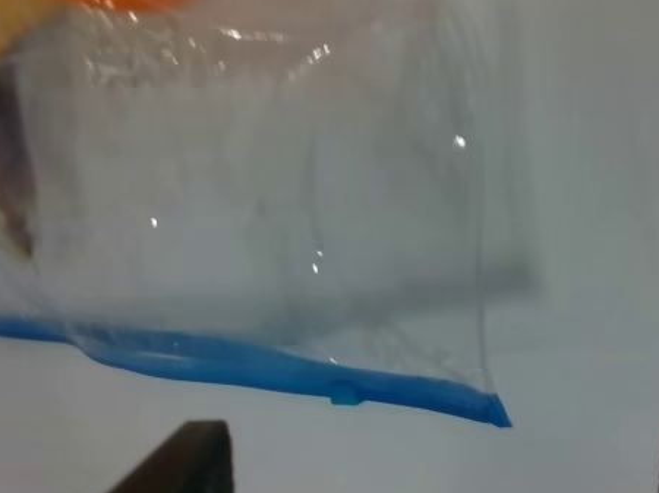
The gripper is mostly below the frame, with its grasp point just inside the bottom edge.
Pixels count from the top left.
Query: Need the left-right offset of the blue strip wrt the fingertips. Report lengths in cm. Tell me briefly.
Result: Something like 3.5 centimeters to the left.
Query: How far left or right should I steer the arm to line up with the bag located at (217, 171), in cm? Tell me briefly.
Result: 6.4 centimeters to the left, approximately.
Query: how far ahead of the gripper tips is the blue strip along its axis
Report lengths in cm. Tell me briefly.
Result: That'd be 14.6 centimeters.
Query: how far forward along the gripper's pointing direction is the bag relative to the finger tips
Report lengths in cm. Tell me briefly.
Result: Approximately 18.5 centimeters.
